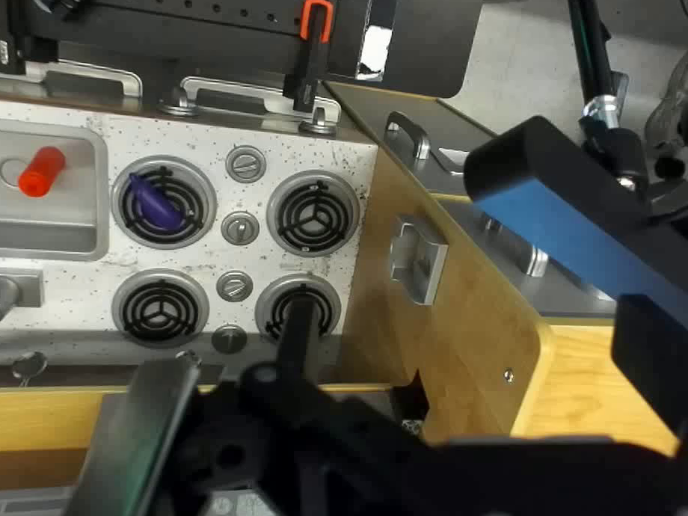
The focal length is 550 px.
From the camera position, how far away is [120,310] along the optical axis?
2.560ft

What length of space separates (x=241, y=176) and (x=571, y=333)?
0.487 metres

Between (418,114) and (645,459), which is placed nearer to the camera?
(645,459)

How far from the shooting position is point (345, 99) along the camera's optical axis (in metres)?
0.937

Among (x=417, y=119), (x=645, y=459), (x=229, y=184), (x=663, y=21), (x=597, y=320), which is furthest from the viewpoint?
(x=663, y=21)

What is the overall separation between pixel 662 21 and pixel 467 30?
0.911 meters

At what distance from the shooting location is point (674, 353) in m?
0.127

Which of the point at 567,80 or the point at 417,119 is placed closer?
the point at 417,119

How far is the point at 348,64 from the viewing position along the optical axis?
0.568m

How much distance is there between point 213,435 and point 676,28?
4.784 feet

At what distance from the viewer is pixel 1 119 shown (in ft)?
2.165

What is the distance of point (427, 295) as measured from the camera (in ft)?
1.742

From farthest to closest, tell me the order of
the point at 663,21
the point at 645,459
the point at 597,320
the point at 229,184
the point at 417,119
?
the point at 663,21 → the point at 417,119 → the point at 229,184 → the point at 597,320 → the point at 645,459

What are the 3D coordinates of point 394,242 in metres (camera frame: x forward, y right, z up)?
(0.579, 0.054, 0.016)

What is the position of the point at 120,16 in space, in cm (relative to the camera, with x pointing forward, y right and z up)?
(55.1, -21.8, 23.8)

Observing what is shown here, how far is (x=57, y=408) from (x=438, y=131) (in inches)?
24.89

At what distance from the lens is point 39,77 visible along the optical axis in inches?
29.34

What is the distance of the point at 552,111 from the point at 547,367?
3.632 feet

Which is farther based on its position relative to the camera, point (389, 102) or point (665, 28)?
point (665, 28)

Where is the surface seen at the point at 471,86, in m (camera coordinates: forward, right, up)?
(1.267, 0.299, 0.403)

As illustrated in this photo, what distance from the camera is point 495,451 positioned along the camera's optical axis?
0.306ft

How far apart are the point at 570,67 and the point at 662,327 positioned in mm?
1323

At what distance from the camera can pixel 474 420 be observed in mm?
451
